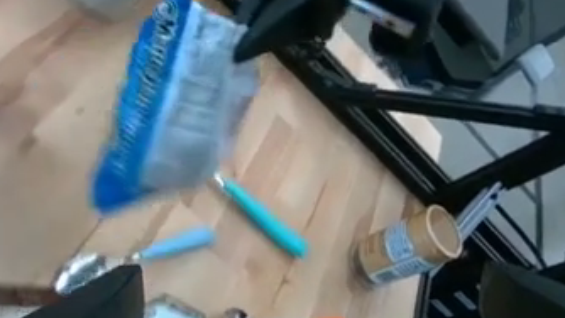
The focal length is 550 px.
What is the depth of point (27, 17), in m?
0.482
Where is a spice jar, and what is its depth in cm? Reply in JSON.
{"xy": [413, 246], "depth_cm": 56.6}
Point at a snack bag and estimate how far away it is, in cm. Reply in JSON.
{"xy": [186, 88], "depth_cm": 31.7}
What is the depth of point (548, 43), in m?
1.860
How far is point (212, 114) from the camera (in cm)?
33.7
